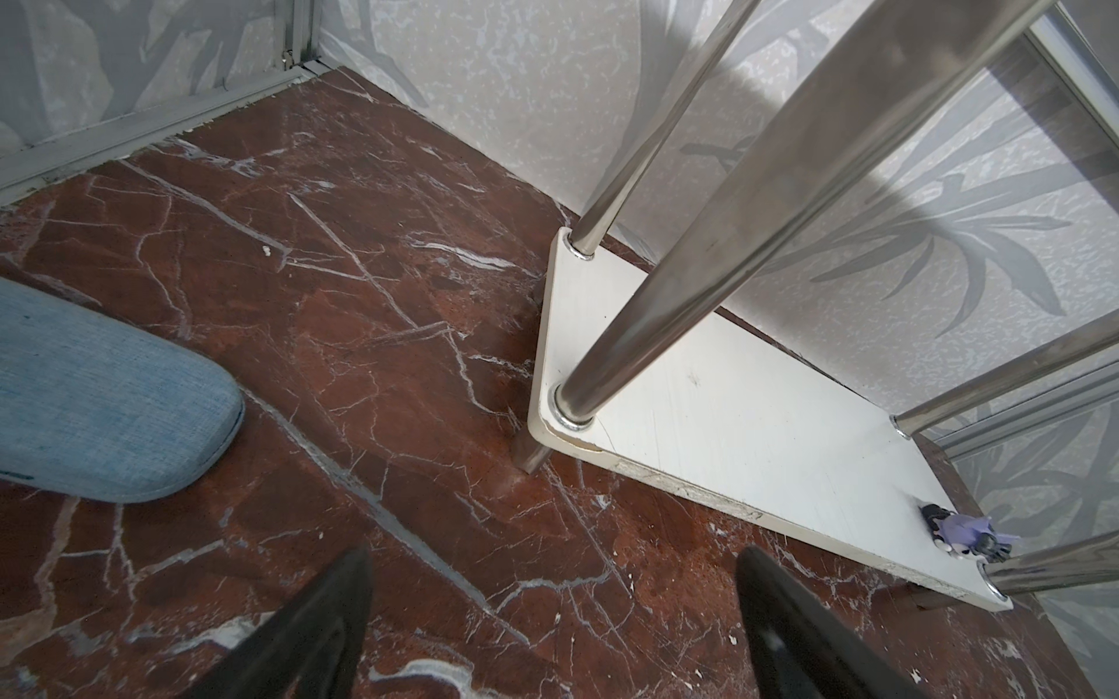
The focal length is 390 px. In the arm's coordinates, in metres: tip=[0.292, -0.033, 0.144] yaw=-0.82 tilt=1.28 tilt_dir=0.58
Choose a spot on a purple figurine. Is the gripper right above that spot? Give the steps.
Purple figurine: pixel (965, 537)
Where the gripper would land: (405, 662)
Gap right in the picture ~ 0.430 m
Gap up in the picture ~ 0.094 m
Picture right, in the arm's axes = (cos(yaw), sin(yaw)) = (cos(-0.82), sin(-0.82)) = (0.682, -0.731)
Picture up, in the arm's axes = (-sin(yaw), cos(yaw)) = (0.731, 0.682)
Move = gap right * picture right + gap up * picture up = 0.430 * (0.682, -0.731) + 0.094 * (0.731, 0.682) = (0.362, -0.250) m
Goal = tip + move = (0.292, -0.033) + (0.362, -0.250) = (0.654, -0.283) m
Distance to move = sqrt(0.362**2 + (-0.250)**2) = 0.440 m
Lined up (within 0.02 m)? 0.440 >= 0.02, so no
